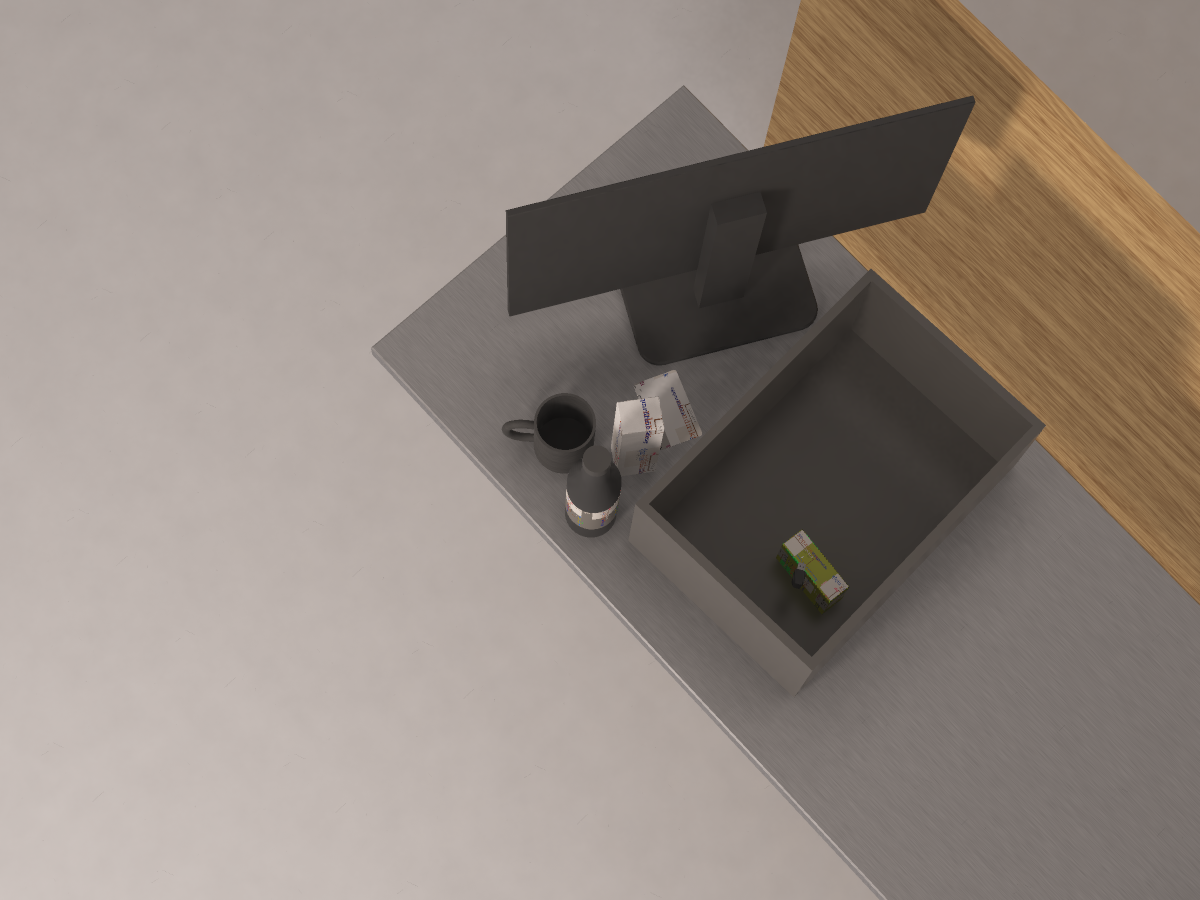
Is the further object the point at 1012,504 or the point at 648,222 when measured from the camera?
the point at 1012,504

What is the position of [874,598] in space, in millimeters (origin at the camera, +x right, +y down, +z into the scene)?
(294, 159, 2446)

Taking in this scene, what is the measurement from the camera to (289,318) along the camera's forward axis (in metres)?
3.33

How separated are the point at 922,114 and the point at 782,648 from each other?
1.912ft

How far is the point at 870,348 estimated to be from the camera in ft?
8.85

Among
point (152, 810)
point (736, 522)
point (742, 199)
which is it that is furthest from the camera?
point (152, 810)

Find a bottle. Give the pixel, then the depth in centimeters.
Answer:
[593, 493], 247.3 centimeters

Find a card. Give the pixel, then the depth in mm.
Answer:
(672, 408), 2673 mm

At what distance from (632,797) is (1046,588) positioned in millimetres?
778

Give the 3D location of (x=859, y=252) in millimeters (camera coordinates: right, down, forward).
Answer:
(381, -290, 3355)

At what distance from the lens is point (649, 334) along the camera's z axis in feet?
8.82

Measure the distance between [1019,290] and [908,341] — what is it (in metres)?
0.46

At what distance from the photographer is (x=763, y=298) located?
270.4 centimetres

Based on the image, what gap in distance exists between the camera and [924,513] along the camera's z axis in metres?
2.65

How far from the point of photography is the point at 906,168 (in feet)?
8.24

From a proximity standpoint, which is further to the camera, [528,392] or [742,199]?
[528,392]

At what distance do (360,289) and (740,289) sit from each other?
33.56 inches

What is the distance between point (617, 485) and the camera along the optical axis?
249.2 cm

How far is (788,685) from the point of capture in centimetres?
256.2
